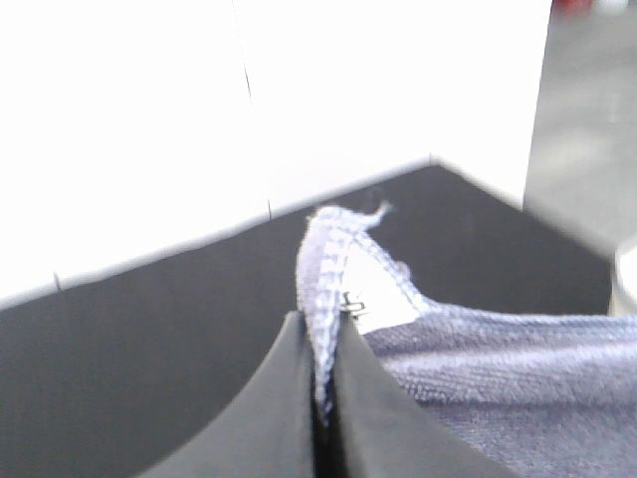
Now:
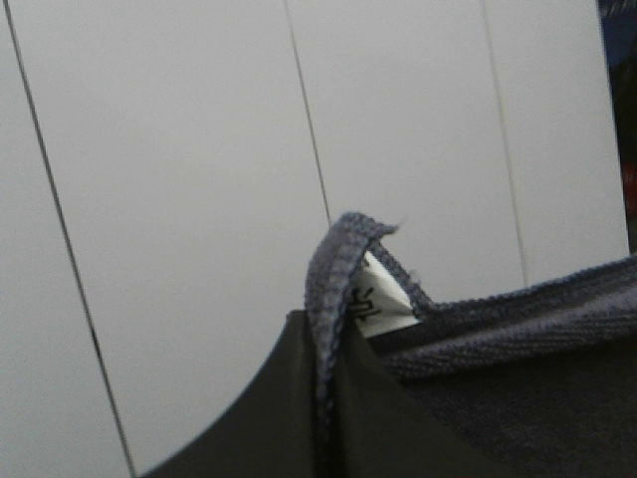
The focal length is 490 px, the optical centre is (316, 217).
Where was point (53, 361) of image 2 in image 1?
out of view
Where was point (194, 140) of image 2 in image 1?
out of view
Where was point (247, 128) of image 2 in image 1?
out of view
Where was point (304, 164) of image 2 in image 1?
out of view
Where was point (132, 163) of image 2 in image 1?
out of view
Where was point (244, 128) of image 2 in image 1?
out of view
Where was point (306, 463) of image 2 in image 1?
on the gripper
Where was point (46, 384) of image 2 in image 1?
out of view
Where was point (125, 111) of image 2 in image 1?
out of view
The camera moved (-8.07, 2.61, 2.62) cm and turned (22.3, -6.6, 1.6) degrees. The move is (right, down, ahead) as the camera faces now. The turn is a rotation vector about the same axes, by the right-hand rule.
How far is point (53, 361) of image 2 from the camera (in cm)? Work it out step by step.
Same point in image 1: out of view, so can't triangulate
Depth by eye ≈ 65.8 cm
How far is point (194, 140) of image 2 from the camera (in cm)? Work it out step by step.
Same point in image 1: out of view, so can't triangulate
Depth by eye ≈ 73.8 cm
